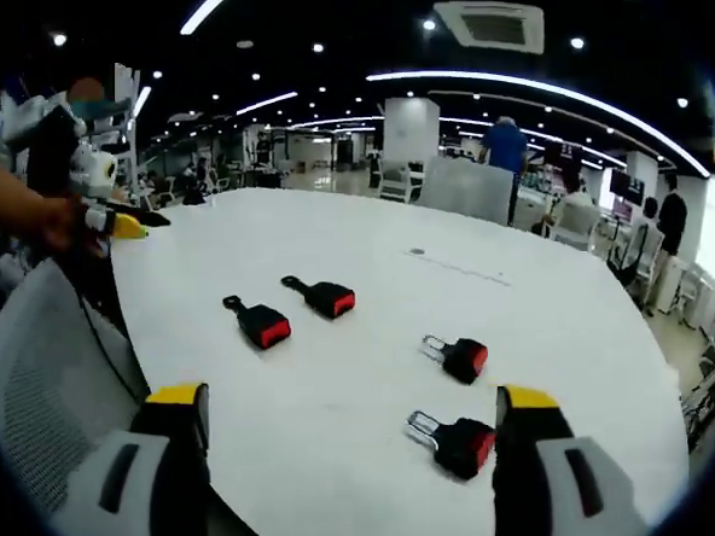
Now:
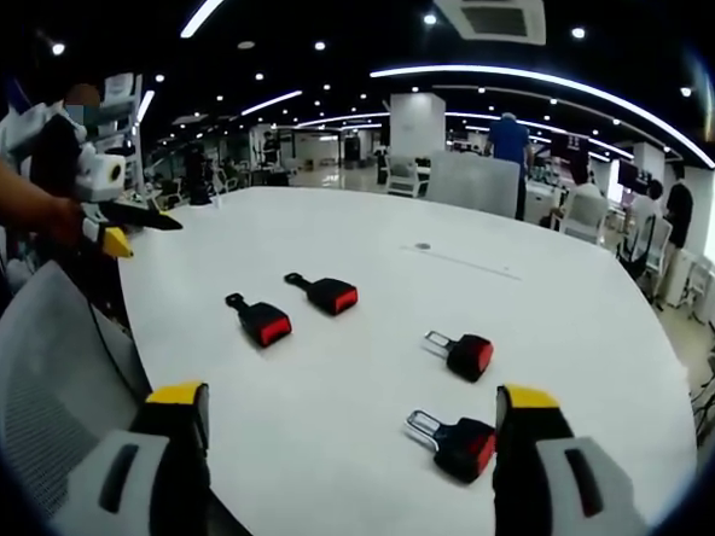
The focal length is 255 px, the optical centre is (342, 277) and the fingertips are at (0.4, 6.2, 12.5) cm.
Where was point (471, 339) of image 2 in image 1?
[466, 343]
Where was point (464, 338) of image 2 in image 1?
[459, 342]
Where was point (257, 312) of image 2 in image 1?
[256, 314]
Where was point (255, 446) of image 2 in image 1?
[252, 448]
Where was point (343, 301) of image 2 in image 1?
[341, 304]
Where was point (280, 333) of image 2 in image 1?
[280, 336]
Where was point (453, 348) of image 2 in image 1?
[449, 351]
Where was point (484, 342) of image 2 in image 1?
[480, 346]
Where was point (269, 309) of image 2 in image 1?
[268, 312]
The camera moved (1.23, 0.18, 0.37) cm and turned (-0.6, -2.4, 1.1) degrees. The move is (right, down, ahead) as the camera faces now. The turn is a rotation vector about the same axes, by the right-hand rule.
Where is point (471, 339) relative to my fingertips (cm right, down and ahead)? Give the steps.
Match in image 1: (466, 343)
Lens distortion: too large to triangulate
Estimated depth ≈ 26.8 cm
Right of the camera ≈ 15.2 cm
Down from the camera ≈ 7.4 cm
Offset = (right, down, depth) - fingertips = (15.2, 7.4, 26.8) - (0.4, 6.2, 12.5) = (14.8, 1.2, 14.3) cm
If I closed now, would that point be between the fingertips? no
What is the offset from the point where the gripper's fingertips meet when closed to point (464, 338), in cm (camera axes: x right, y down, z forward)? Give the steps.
Match in image 1: (459, 342)
Lens distortion: too large to triangulate
Estimated depth ≈ 27.4 cm
Right of the camera ≈ 14.5 cm
Down from the camera ≈ 7.3 cm
Offset = (right, down, depth) - fingertips = (14.5, 7.3, 27.4) - (0.4, 6.2, 12.5) = (14.1, 1.1, 14.9) cm
If I closed now, would that point be between the fingertips? no
